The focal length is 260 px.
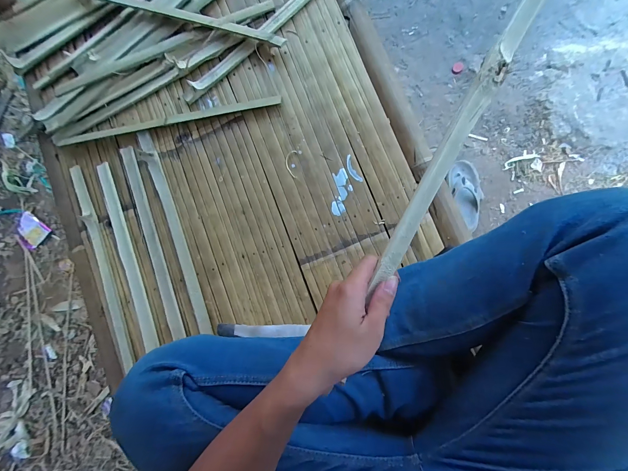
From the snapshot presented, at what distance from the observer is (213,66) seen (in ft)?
1.847

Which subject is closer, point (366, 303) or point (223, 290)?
point (366, 303)

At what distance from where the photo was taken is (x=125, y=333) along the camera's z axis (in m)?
0.548

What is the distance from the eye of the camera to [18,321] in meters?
1.409

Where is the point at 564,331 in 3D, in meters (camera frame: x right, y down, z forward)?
(0.228, 0.087, 0.241)

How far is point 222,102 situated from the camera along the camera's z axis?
1.812 feet

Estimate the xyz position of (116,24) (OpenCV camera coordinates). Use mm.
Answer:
(-432, -462, 577)

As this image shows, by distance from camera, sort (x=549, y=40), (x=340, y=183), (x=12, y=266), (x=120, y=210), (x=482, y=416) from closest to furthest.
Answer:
(x=482, y=416)
(x=340, y=183)
(x=120, y=210)
(x=549, y=40)
(x=12, y=266)

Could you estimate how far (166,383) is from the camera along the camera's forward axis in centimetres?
30.4

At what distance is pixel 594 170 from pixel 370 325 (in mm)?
1285

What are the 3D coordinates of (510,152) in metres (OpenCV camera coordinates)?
(0.779, -0.330, 1.050)

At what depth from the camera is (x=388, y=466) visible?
0.319 meters

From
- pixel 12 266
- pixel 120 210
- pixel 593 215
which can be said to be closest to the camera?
pixel 593 215

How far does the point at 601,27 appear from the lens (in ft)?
3.307

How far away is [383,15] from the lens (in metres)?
1.168

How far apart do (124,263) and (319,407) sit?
480mm

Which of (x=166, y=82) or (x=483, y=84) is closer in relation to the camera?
(x=483, y=84)

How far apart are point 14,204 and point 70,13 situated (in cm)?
141.0

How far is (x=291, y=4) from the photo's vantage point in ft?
1.759

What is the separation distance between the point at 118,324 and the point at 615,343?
74.5 cm

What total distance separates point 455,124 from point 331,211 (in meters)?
0.276

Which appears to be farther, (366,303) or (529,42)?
(529,42)

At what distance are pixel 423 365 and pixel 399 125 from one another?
16.16 inches
